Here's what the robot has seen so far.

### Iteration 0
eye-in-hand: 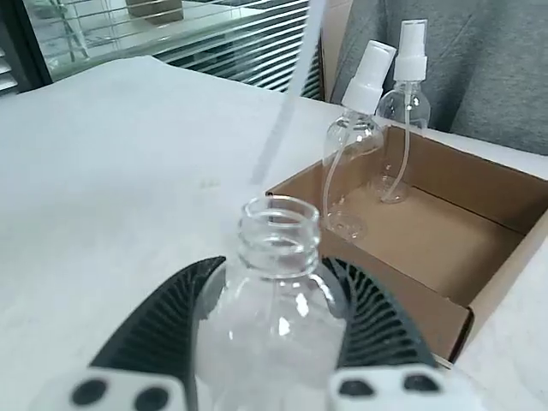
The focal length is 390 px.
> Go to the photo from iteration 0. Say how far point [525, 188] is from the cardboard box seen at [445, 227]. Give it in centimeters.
6.8

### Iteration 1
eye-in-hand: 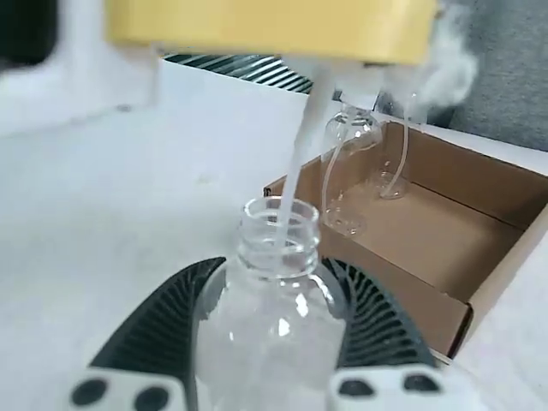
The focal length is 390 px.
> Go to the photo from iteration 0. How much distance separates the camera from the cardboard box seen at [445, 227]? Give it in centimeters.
34.5
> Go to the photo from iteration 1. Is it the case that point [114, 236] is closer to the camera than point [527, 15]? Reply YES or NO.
YES
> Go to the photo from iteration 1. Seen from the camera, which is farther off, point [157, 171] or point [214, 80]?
point [214, 80]
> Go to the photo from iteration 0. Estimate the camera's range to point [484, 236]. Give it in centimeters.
33.4
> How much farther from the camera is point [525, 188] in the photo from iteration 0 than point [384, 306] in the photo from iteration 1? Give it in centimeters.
21.5
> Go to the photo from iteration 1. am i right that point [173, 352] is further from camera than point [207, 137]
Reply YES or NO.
NO
